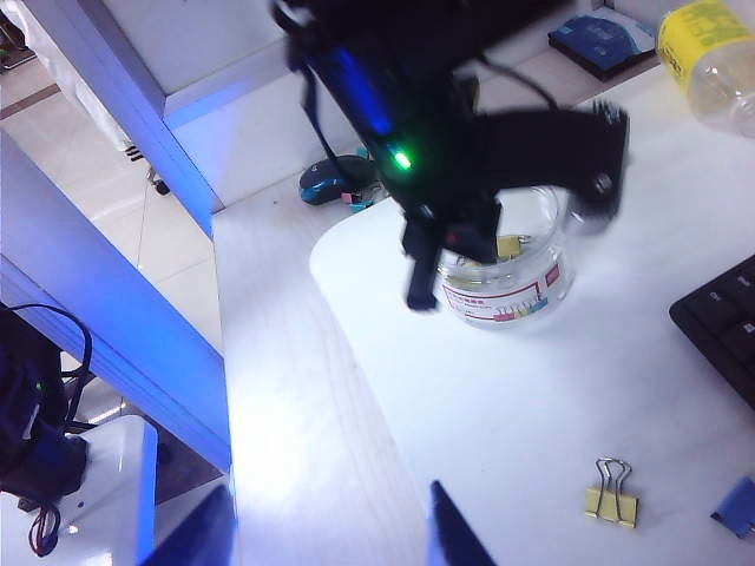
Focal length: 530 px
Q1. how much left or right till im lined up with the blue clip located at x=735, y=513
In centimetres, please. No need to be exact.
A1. right 18 cm

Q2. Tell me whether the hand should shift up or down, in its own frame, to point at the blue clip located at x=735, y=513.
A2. down

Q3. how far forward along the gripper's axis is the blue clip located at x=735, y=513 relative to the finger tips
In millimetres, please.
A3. 108 mm

